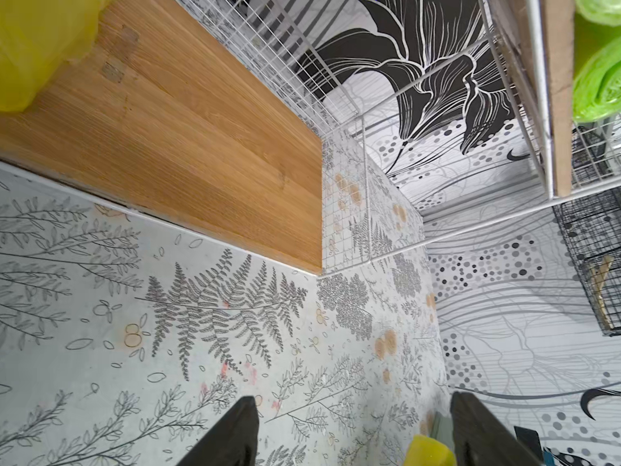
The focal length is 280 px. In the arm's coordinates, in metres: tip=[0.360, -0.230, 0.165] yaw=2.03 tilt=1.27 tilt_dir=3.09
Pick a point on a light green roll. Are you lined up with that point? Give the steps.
Light green roll: pixel (617, 17)
Where the gripper would land if lowered vertically: (139, 410)
Error right in the picture ≈ 0.006 m
Error up in the picture ≈ 0.120 m
Picture right, in the arm's axes = (cos(yaw), sin(yaw)) = (cos(2.03), sin(2.03)) = (-0.443, 0.896)
Picture up, in the arm's axes = (-sin(yaw), cos(yaw)) = (-0.896, -0.443)
Move = error right × picture right + error up × picture up = 0.006 × (-0.443, 0.896) + 0.120 × (-0.896, -0.443) = (-0.110, -0.048) m
New position = tip + move = (0.360, -0.230) + (-0.110, -0.048) = (0.250, -0.278) m
Length of the move = √((-0.110)² + (-0.048)²) = 0.120 m
Lined up (within 0.02 m)? 0.120 ≥ 0.02, so no
